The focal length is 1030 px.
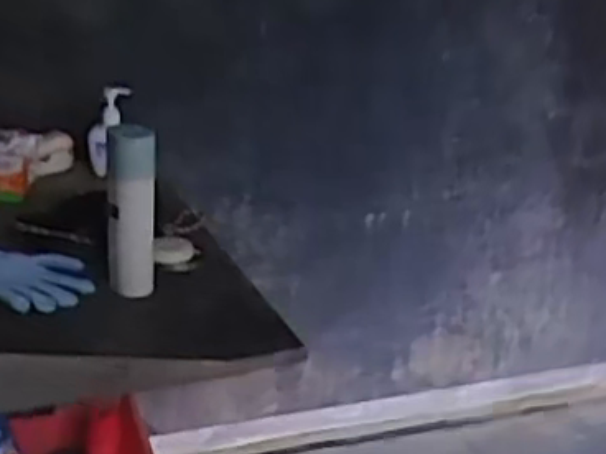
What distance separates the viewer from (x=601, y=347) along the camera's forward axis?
81.63 inches

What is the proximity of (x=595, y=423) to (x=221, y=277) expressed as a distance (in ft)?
3.437

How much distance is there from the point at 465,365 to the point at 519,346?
0.122m

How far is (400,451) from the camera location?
188.8 cm

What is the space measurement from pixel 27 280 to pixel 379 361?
0.913 m

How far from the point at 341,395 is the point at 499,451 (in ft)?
1.034

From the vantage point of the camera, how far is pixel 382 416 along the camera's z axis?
1.946 metres

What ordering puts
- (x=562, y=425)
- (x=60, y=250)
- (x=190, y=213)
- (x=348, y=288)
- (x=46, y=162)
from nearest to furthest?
(x=60, y=250) → (x=190, y=213) → (x=46, y=162) → (x=348, y=288) → (x=562, y=425)

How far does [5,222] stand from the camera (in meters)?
1.384

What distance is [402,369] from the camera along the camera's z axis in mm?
1889

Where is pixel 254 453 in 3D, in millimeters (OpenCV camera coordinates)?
(-89, 416, 1879)

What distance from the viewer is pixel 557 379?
205.5 centimetres

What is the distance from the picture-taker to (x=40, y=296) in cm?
114.4

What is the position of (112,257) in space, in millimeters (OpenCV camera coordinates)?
(-221, 36, 1197)

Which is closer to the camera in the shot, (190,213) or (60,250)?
(60,250)

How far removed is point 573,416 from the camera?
1994 mm

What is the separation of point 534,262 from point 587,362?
0.982 feet

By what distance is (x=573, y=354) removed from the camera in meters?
2.057

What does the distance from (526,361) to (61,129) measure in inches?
39.33

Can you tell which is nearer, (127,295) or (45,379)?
(45,379)

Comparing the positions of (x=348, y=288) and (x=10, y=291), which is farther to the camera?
(x=348, y=288)

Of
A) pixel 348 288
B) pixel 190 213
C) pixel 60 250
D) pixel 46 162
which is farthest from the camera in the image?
pixel 348 288

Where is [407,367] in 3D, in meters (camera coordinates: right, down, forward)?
(0.194, 0.261, 1.891)
